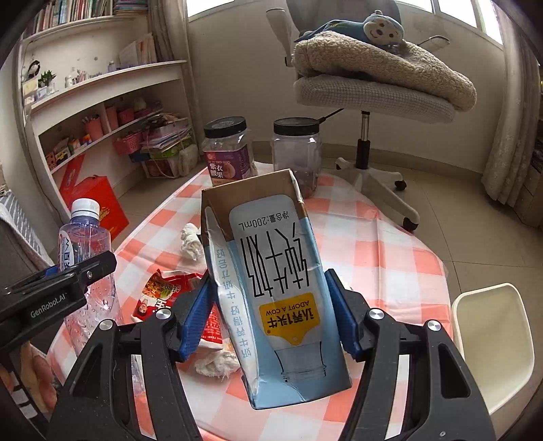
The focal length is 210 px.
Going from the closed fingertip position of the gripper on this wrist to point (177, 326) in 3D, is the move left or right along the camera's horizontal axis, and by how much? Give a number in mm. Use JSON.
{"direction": "left", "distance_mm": 39}

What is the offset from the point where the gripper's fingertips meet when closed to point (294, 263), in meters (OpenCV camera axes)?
(0.009, -0.017, -0.034)

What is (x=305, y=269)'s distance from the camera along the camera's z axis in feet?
0.308

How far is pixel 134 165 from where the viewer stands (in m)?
1.255

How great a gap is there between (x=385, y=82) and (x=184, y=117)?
1251 millimetres

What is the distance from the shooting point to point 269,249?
0.323 feet

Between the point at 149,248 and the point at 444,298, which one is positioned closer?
the point at 444,298

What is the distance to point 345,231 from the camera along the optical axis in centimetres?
35.5

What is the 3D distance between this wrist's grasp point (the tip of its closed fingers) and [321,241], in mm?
231

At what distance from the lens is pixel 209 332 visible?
186mm

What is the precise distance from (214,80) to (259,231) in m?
1.380

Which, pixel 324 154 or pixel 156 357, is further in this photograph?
pixel 324 154

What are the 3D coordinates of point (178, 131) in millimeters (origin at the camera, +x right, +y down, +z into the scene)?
(-584, -567, 1132)

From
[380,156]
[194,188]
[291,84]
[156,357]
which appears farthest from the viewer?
[380,156]

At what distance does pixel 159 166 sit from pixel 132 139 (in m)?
0.277

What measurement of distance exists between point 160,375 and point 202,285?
0.057m

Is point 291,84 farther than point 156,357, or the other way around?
point 291,84

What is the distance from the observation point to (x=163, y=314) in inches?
2.86

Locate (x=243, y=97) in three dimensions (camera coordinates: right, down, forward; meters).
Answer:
(-0.177, -0.771, 1.133)

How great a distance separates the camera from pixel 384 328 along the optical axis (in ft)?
0.209

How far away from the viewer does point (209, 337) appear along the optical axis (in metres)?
0.183

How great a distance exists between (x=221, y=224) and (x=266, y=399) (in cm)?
8.9

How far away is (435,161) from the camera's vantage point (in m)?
0.989

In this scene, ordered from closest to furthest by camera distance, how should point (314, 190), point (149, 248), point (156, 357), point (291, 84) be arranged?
point (156, 357)
point (149, 248)
point (314, 190)
point (291, 84)

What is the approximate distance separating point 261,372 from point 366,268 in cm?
25.5

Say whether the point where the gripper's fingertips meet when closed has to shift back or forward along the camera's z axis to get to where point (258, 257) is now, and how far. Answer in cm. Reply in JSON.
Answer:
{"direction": "back", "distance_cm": 3.1}

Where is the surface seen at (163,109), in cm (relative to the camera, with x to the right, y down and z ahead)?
(-76.5, -79.9, 118.6)
